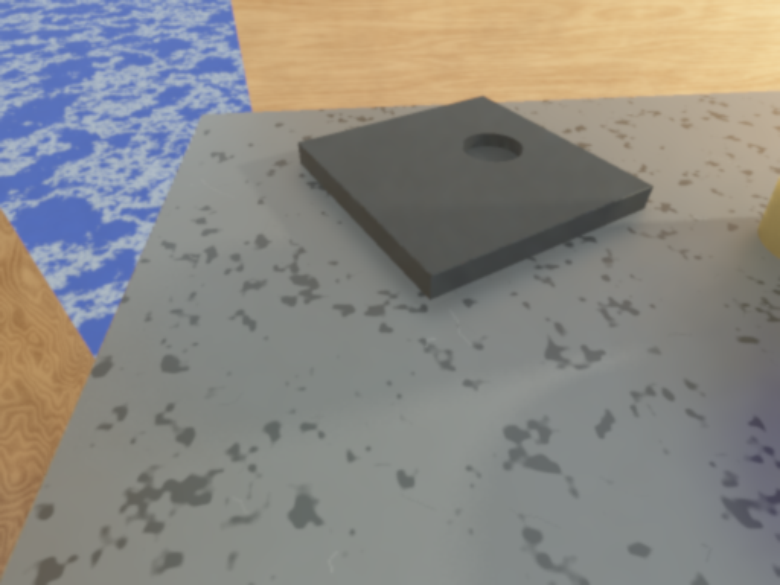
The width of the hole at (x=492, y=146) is 3 cm.
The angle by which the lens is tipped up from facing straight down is 47°.
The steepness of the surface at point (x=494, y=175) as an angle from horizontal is 0°.
